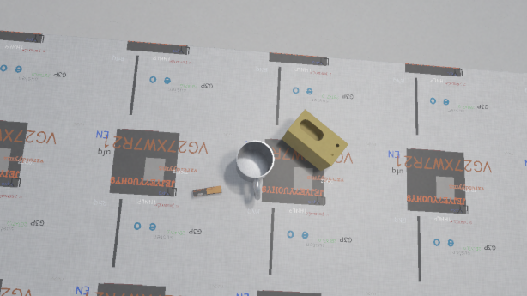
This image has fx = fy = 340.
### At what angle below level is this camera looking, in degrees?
77

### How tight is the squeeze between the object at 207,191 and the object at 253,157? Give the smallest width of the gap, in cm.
4.3

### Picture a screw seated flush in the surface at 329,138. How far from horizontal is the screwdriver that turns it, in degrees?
90

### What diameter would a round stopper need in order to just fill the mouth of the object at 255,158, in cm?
6.7

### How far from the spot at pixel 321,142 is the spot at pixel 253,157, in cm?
14.7

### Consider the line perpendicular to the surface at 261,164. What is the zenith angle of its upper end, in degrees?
0

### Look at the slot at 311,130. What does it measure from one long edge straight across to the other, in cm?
2.3

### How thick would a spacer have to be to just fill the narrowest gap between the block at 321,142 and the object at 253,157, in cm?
5.0

